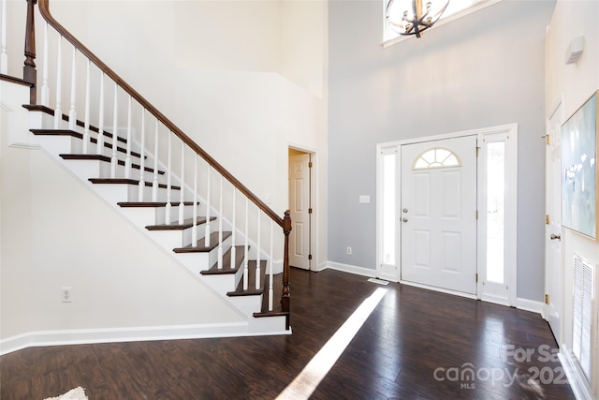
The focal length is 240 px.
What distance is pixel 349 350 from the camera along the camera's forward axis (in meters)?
1.93

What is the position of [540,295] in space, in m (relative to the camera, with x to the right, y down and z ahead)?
(2.55, 1.01, 2.54)

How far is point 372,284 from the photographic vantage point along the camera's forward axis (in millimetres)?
3367

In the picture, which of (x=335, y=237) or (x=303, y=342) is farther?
(x=335, y=237)

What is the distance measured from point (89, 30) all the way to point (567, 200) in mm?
5258

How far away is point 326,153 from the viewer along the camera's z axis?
163 inches

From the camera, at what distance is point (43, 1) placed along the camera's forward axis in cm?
201

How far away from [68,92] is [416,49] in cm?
446

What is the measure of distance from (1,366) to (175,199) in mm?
1729

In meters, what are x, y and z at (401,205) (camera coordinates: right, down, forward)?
(1.44, 0.08, 3.42)

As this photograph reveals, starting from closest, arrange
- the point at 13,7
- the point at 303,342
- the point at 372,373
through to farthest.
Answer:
the point at 372,373 → the point at 303,342 → the point at 13,7

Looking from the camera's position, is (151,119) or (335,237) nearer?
(151,119)

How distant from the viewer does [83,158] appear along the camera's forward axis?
196cm

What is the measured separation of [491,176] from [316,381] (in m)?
2.87

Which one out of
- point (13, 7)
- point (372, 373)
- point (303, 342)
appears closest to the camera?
point (372, 373)

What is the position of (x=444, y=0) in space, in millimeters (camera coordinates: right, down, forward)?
(1189, -1640, 1980)

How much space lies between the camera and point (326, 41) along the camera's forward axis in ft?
13.4

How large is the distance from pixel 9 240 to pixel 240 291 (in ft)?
5.93

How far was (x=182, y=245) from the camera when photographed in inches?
82.3

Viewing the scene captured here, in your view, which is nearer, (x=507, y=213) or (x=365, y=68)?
(x=507, y=213)

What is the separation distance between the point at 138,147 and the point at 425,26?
337cm

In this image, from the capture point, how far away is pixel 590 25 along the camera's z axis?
139 cm

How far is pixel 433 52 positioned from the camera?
3.13 metres
